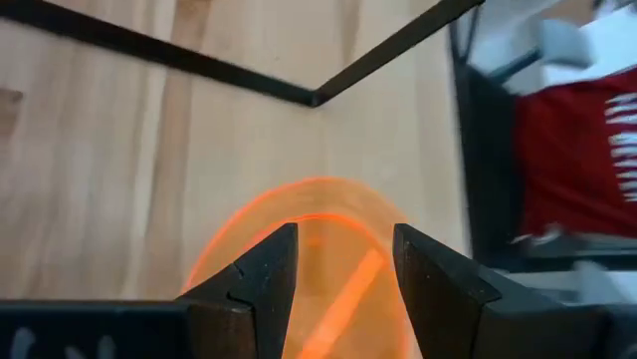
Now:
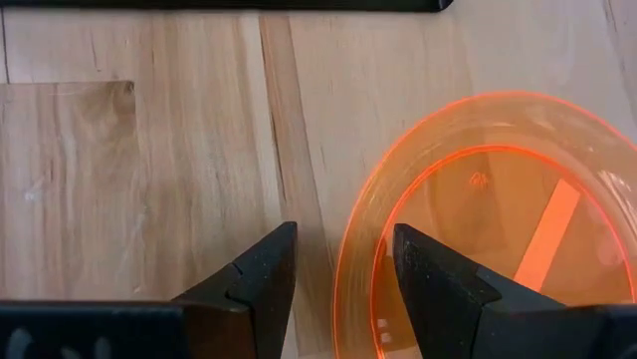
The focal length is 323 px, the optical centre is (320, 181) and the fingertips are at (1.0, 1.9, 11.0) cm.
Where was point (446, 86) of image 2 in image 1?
[306, 164]
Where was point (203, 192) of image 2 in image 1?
[71, 211]
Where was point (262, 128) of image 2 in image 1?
[144, 165]
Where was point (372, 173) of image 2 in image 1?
[232, 218]
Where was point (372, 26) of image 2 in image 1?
[262, 105]
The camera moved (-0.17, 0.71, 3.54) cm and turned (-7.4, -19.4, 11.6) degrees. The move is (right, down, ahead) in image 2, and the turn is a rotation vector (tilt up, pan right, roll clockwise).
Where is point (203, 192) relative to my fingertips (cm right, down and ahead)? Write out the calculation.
Match in image 1: (71, 211)
Lens distortion: too large to triangulate
Estimated depth ≈ 11.0 cm
Right of the camera = (x - centre x) * depth / focal length = (203 - 320) * 11.0 / 323 = -4.0 cm
Down from the camera = (y - centre y) * depth / focal length = (192 - 181) * 11.0 / 323 = 0.4 cm
From the fingertips = (right, down, depth) - fingertips = (-4.0, 0.4, 11.0) - (1.0, 1.9, 11.0) = (-5.0, -1.5, 0.0) cm
Between the fingers? no
